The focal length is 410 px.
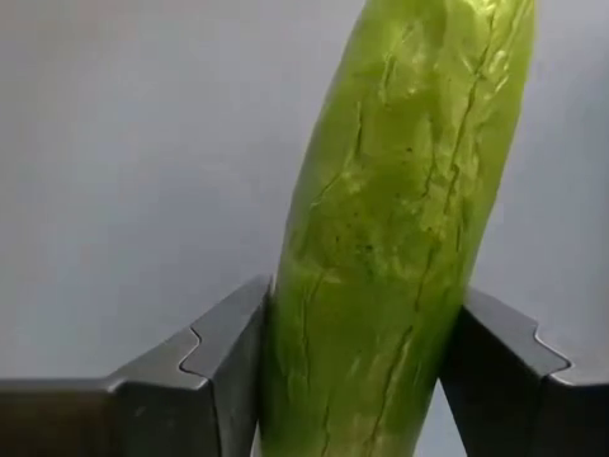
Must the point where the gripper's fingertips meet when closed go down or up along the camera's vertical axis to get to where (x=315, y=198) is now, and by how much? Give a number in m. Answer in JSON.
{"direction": "up", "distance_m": 0.024}

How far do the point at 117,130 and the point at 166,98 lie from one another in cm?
2.1

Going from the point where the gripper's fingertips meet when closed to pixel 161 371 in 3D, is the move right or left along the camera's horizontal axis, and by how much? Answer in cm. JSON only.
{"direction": "left", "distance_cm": 3.5}

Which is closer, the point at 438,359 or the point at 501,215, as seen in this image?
the point at 438,359

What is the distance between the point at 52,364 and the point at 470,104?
0.153 meters

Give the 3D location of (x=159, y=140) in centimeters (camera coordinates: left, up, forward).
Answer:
(5.3, 3.2, 15.2)

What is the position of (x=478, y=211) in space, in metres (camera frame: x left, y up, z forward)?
(-0.032, 0.003, 0.075)

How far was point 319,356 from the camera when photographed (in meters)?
0.075

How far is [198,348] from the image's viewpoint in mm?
67

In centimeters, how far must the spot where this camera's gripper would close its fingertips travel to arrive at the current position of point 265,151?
7.0

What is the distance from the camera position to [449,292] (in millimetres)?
75

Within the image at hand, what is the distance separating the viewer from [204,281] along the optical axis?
0.481 feet

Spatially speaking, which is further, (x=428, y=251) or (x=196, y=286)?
(x=196, y=286)

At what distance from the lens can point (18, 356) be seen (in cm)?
14.4

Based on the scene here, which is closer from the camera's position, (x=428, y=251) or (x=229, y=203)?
(x=428, y=251)

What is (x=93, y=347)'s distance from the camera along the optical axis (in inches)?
5.67

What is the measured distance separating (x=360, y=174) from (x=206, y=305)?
9.3 cm

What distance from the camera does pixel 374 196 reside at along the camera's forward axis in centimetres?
7.1

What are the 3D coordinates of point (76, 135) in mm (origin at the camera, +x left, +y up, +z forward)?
(83, 34, 152)

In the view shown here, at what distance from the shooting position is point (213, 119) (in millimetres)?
153

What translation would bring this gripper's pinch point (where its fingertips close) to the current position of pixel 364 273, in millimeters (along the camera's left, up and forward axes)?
(4, 11, -36)

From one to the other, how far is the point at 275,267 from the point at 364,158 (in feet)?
0.270

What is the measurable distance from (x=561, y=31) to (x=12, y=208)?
218 mm

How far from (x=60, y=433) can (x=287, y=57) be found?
5.75 inches

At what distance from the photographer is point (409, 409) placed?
78mm
